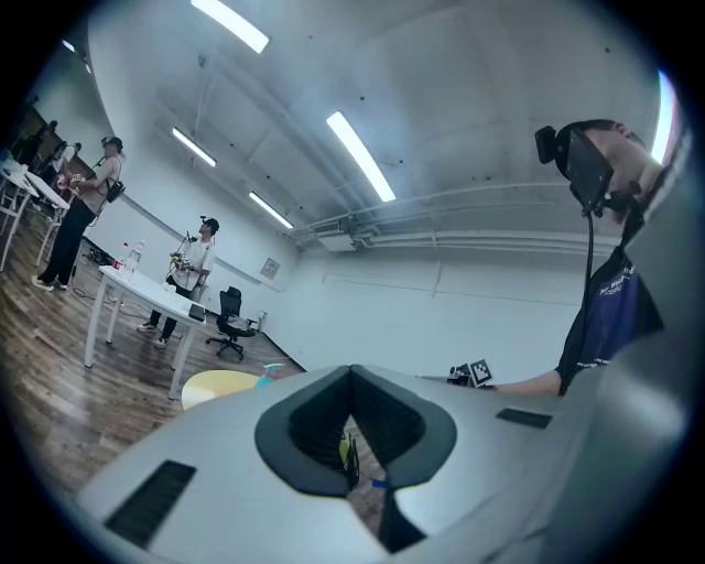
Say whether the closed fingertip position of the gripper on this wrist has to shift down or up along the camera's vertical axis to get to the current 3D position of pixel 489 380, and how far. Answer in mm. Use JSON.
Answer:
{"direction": "down", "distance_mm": 200}

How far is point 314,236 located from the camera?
15.820 ft

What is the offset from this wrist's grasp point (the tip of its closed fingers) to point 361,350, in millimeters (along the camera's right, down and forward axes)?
(158, 1337, 2933)

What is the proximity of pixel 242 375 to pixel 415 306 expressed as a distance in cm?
272.8

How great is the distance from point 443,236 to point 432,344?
1760mm

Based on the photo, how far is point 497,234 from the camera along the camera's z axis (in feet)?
6.25

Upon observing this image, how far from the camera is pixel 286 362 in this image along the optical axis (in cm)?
366.9

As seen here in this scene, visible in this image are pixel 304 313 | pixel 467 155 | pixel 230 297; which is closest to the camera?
pixel 467 155

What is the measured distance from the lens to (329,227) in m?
3.88

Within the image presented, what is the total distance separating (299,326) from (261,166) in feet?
14.18

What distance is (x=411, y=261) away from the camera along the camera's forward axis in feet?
11.05

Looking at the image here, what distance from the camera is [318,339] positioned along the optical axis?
376.7 centimetres

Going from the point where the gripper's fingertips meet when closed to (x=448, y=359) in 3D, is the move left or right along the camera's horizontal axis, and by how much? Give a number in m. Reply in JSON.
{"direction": "right", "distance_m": 1.432}

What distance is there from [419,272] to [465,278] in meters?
0.88

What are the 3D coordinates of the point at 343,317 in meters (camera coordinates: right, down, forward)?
(-0.228, 0.883, 3.683)

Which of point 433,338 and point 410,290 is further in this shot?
point 410,290

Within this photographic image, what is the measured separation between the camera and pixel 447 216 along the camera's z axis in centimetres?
314.4

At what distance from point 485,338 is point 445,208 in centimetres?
230.5

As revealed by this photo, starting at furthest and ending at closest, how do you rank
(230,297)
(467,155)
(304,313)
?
1. (304,313)
2. (230,297)
3. (467,155)

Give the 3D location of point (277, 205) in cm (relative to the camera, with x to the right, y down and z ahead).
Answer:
(-211.5, -204.2, 416.3)

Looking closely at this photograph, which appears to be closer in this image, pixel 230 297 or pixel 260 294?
pixel 230 297

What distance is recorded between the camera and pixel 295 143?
2446 millimetres

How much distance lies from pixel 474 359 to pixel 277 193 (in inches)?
217.06

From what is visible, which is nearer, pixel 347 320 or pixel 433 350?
pixel 433 350

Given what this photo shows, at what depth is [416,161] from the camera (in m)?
2.46

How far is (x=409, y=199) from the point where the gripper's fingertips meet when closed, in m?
2.74

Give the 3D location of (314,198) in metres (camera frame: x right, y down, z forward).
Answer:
(-1.010, -2.090, 4.031)
